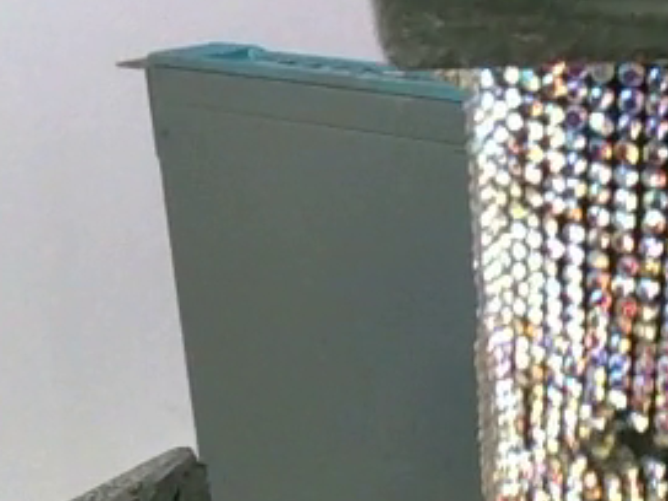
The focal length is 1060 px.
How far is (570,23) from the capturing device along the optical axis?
0.064 meters

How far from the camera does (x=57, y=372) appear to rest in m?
0.607

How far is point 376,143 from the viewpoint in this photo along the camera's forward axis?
420mm

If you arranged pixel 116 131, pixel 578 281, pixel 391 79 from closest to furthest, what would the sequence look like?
pixel 578 281 < pixel 391 79 < pixel 116 131

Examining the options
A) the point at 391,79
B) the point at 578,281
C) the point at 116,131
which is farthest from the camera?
the point at 116,131

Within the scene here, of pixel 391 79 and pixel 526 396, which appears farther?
pixel 391 79

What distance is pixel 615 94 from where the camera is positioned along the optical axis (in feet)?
0.276

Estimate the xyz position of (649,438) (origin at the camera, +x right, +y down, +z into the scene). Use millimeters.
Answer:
(30, 18, 98)

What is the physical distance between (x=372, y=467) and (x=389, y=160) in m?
0.143

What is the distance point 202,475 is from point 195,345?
37.9 centimetres

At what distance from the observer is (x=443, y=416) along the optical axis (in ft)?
1.442

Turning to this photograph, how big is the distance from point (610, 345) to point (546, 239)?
1.1cm

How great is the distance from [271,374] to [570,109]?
1.374ft

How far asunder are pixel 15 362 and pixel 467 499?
0.266 metres

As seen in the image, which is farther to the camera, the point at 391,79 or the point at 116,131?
the point at 116,131

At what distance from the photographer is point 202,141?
481 mm

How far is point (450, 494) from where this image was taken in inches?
17.74

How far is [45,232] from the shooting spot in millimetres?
578

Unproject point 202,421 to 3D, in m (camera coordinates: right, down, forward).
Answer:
(-0.062, 0.085, 0.540)

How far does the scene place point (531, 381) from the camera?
10.2 centimetres

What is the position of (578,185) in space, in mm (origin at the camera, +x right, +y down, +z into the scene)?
(21, -6, 89)
